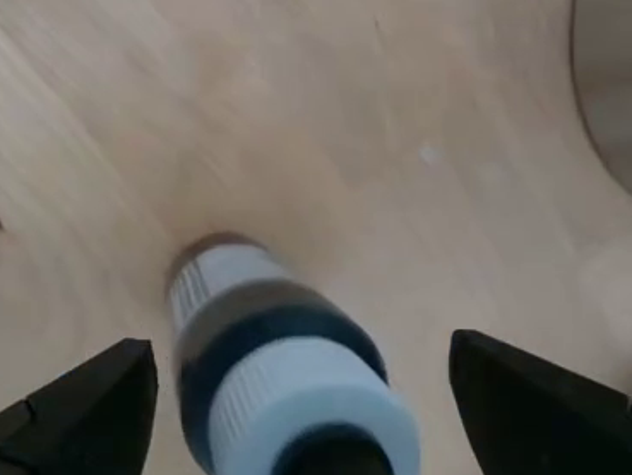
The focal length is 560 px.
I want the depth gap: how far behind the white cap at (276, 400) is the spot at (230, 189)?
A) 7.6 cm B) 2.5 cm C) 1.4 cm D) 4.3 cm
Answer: A
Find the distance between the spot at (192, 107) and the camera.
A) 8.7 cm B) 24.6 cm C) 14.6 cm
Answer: C
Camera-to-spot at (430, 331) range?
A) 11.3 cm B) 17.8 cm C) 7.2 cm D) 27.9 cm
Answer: B
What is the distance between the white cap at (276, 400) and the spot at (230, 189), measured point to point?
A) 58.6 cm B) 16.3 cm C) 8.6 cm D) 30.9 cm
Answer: C
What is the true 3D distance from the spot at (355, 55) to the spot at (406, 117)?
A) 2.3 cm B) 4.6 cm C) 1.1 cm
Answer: A
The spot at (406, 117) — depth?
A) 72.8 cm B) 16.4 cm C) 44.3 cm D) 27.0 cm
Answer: B
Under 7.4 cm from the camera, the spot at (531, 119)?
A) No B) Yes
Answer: A
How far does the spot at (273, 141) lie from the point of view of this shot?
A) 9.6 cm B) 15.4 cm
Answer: B
